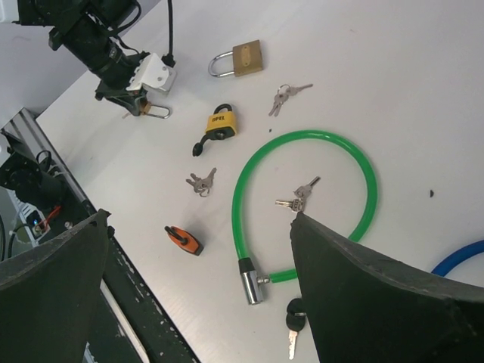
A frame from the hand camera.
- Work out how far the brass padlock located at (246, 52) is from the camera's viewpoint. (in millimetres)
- I'd say 581 millimetres.
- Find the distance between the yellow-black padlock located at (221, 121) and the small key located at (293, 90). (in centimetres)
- My estimate is 12.9 centimetres.
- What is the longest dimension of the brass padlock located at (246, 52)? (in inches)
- It's about 4.1 inches long.
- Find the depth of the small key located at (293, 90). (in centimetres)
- I'd estimate 52.9 centimetres.
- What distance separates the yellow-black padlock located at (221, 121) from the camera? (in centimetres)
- It's about 52.2 centimetres away.
